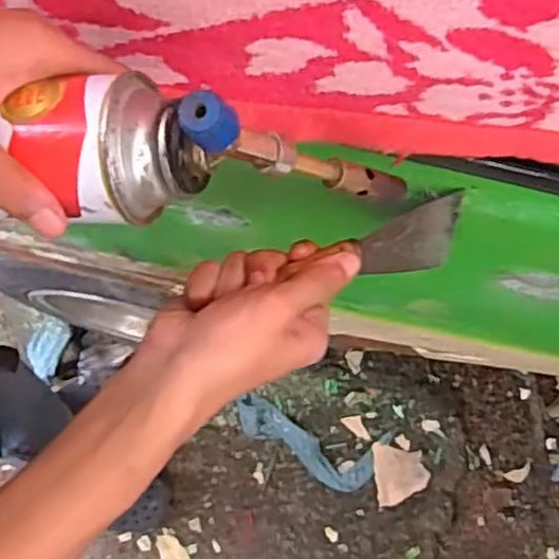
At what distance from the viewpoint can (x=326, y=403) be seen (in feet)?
4.280

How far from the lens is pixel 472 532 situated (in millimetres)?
1261

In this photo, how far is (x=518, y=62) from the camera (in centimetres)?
33.2

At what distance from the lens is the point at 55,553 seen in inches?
13.88

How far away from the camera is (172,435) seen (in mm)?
361

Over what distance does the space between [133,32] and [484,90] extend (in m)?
0.179

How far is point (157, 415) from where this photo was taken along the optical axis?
1.176ft

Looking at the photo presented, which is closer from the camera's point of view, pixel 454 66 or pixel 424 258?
pixel 454 66

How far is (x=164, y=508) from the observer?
1261mm

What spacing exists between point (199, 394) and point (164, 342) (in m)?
0.036

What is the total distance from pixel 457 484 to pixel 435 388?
0.173 metres

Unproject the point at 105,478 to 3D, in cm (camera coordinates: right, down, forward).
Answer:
(-8.5, 9.8, 35.6)

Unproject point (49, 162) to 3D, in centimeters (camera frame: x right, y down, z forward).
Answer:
(-9.7, -4.9, 31.1)

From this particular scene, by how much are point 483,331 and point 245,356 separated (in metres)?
0.389

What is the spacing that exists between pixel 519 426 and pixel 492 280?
867 millimetres

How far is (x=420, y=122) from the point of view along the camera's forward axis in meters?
0.386

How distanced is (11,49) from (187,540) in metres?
1.094

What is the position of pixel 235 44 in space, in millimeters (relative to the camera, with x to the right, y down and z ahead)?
(-22, -118, 370)

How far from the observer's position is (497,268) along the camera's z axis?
51.9 cm
